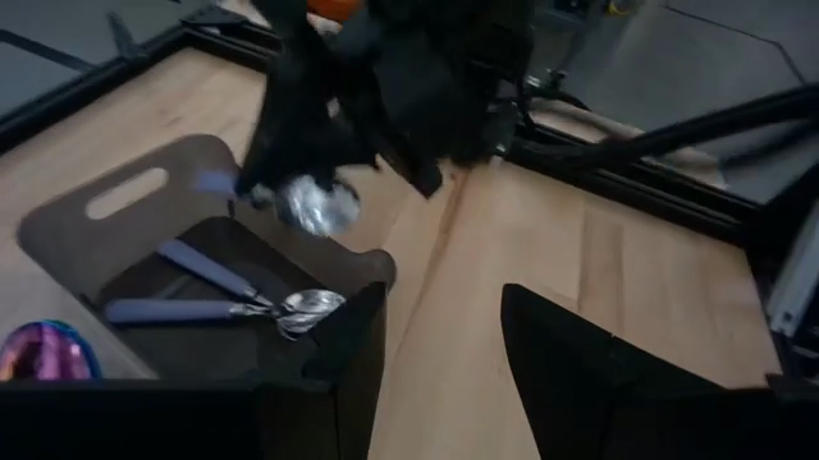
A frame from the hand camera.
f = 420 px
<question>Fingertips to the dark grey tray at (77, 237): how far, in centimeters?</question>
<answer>26.5</answer>
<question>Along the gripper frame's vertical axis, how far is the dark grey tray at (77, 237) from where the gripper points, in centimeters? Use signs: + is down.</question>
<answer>3.4</answer>
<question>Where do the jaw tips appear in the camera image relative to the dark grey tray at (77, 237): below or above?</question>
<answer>below</answer>
